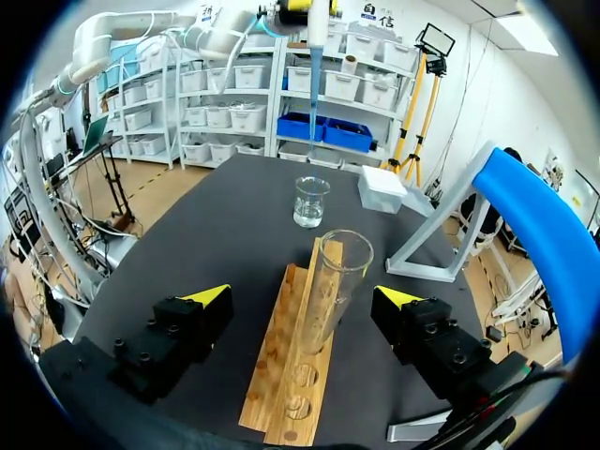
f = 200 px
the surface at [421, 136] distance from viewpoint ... 1.50 meters
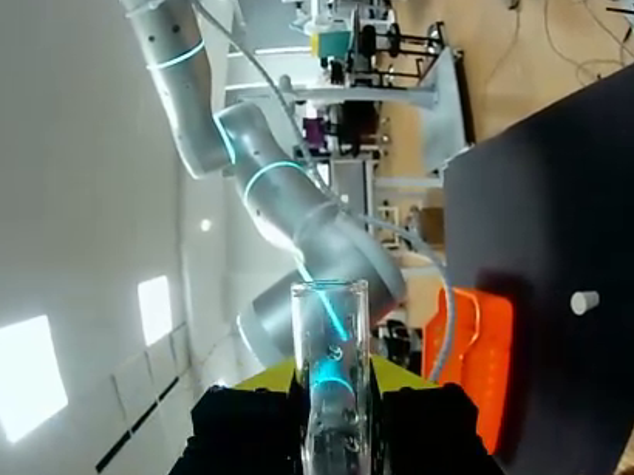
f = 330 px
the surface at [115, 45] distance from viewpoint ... 2.02 meters
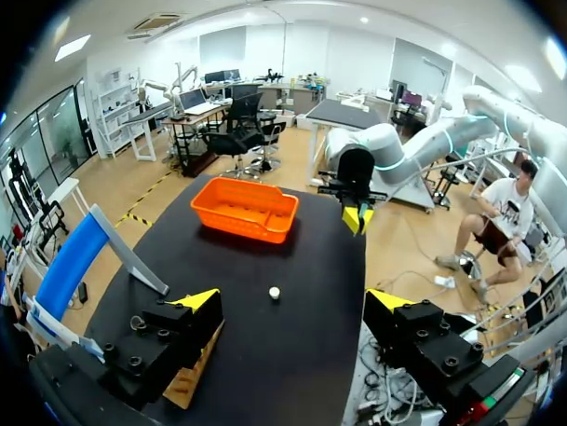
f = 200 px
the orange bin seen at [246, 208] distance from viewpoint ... 0.64 meters
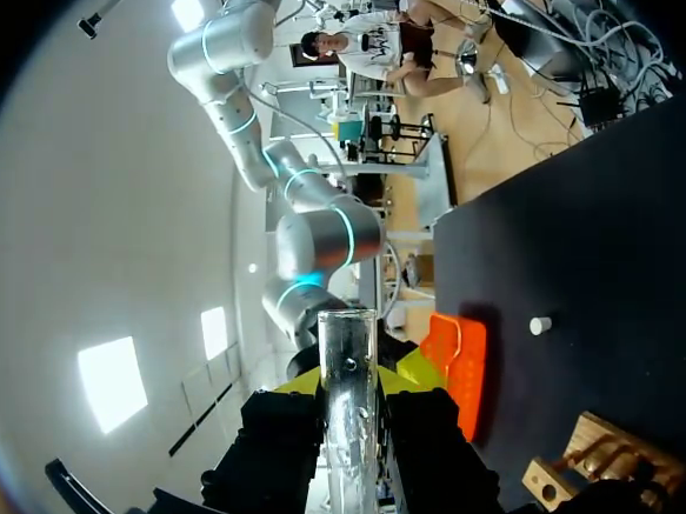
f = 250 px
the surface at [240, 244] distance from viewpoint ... 3.79 meters
